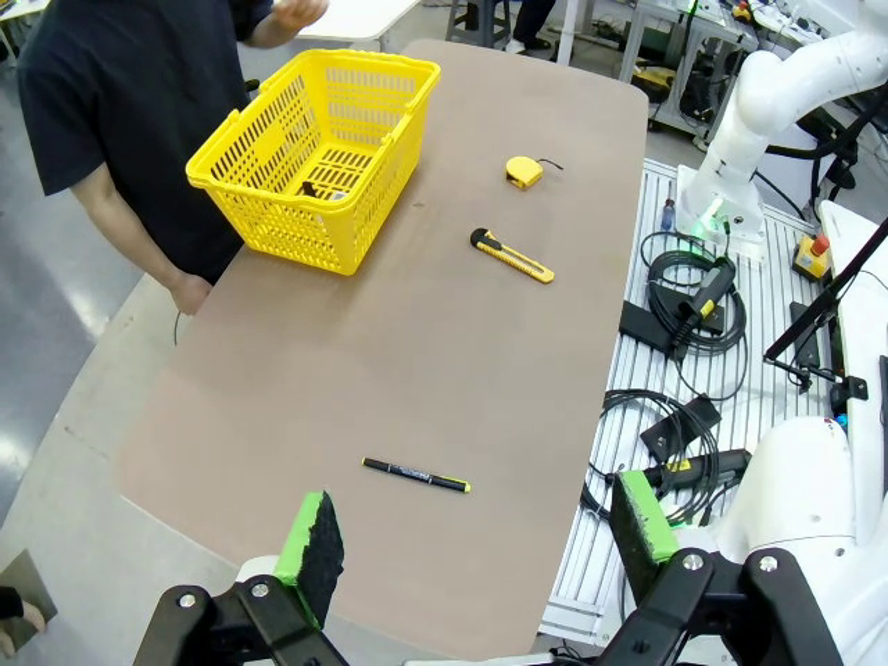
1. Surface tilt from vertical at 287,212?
around 13 degrees
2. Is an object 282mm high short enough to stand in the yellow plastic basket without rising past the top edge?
no
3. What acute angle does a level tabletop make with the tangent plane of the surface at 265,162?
around 85 degrees
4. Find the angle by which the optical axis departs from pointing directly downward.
around 30 degrees
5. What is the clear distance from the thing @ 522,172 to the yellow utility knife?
around 121mm
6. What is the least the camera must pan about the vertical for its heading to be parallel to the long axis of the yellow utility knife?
around 53 degrees
